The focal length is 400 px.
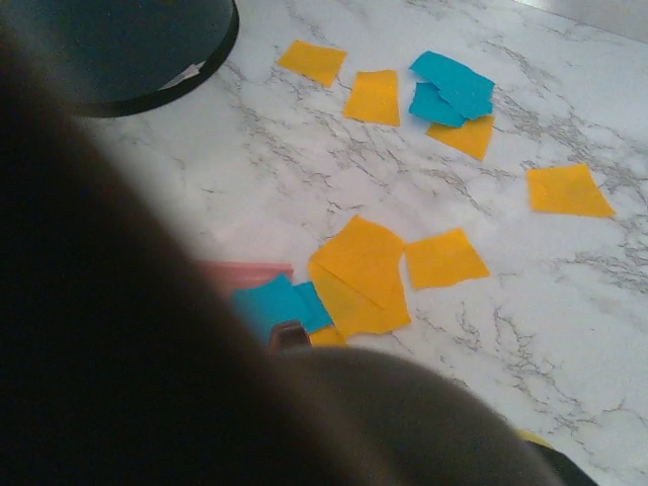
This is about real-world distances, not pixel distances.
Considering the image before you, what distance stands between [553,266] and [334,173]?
0.18m

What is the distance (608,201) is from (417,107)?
0.570 ft

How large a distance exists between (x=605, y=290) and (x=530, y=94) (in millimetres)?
191

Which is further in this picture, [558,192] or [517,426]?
[558,192]

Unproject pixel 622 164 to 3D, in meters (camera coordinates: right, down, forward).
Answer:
(0.250, -0.069, 0.331)

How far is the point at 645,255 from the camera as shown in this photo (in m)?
0.30

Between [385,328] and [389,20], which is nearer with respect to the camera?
[385,328]

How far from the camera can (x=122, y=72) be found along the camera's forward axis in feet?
1.11

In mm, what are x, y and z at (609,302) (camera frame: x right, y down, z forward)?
(204, 40, 283)

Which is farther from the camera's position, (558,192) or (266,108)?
(266,108)

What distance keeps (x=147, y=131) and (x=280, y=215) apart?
157 millimetres

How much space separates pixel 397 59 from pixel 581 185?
0.675ft

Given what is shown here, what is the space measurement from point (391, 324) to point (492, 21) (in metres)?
0.34

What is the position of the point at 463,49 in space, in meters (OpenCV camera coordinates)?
(0.140, -0.197, 0.396)

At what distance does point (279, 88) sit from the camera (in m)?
0.38

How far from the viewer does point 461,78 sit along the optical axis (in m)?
0.38

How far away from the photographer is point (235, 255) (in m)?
0.31

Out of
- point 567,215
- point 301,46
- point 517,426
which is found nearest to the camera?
point 517,426

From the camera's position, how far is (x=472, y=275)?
0.966 feet

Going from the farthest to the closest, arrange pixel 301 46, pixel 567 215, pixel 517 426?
pixel 301 46 > pixel 567 215 > pixel 517 426

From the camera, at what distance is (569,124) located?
0.35 m

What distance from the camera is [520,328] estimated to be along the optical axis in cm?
27.7

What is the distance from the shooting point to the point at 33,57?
12.55 inches
